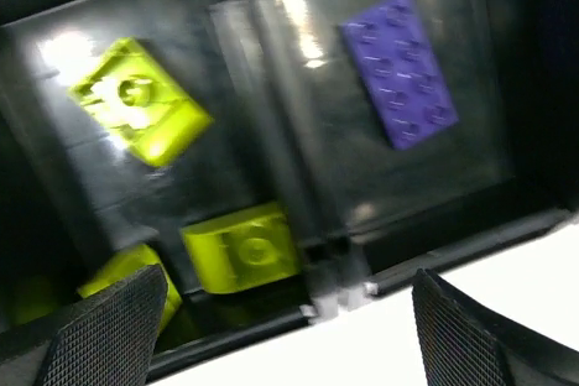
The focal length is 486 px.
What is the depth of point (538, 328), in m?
0.29
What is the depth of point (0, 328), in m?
0.16
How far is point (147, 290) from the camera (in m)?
0.14
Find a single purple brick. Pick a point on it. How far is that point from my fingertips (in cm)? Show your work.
Where the fingertips would meet: at (287, 276), depth: about 14.9 cm
Single purple brick: at (400, 69), depth: about 21.8 cm
Ahead = object depth - fingertip depth = 21.8 - 14.9 = 6.9 cm
Right of the fingertips: about 4.8 cm
Down from the fingertips: about -8.5 cm
Straight-line distance = sqrt(ahead^2 + right^2 + down^2) = sqrt(6.9^2 + 4.8^2 + (-8.5)^2) = 12.0 cm
